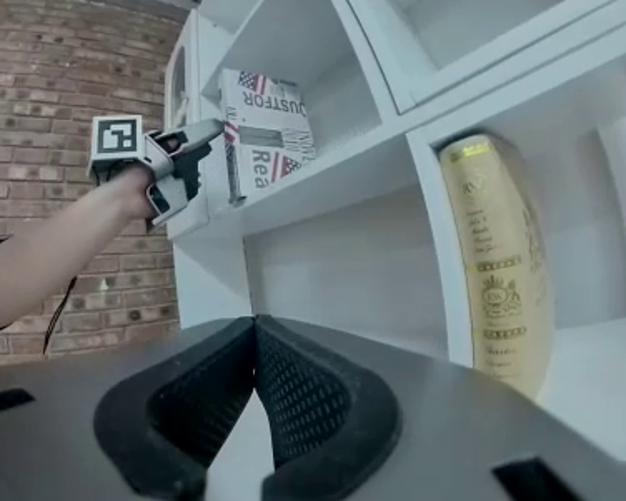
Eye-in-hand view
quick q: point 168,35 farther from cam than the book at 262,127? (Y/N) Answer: Y.
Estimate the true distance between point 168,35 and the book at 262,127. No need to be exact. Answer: I get 1040 mm.
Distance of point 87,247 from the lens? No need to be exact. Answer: I'd say 235 mm.
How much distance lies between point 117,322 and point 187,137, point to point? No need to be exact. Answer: Straight line: 674 mm.
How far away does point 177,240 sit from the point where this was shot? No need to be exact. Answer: It's about 660 mm away.
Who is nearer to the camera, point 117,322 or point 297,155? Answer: It looks like point 297,155 is nearer.
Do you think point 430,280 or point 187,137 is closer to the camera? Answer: That would be point 187,137.
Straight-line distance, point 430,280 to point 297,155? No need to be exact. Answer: Straight line: 346 mm.
